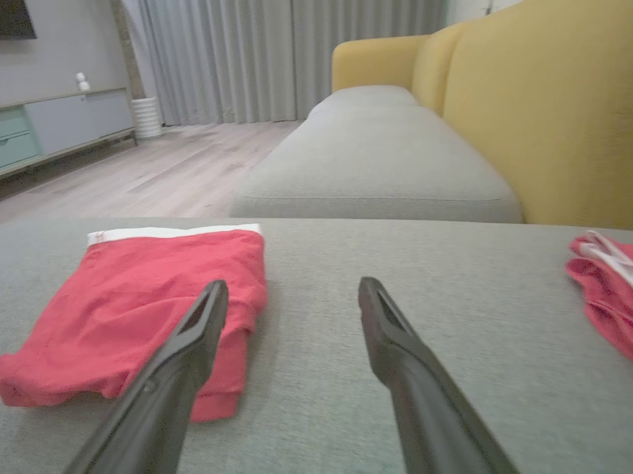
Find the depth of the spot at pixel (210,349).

82 mm

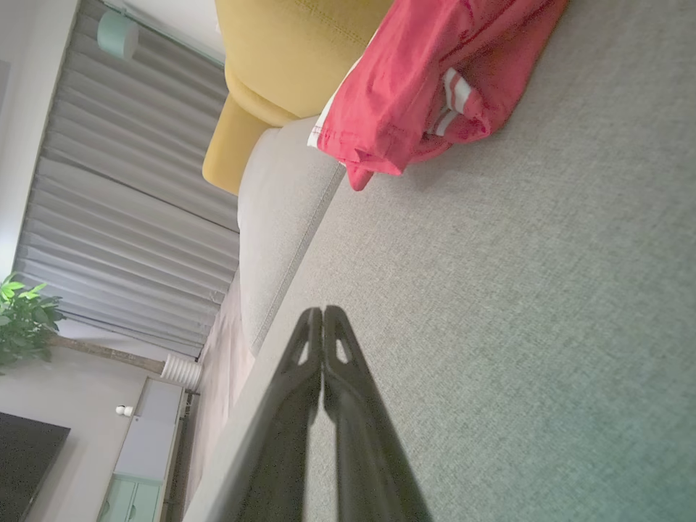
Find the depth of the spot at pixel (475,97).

198 mm

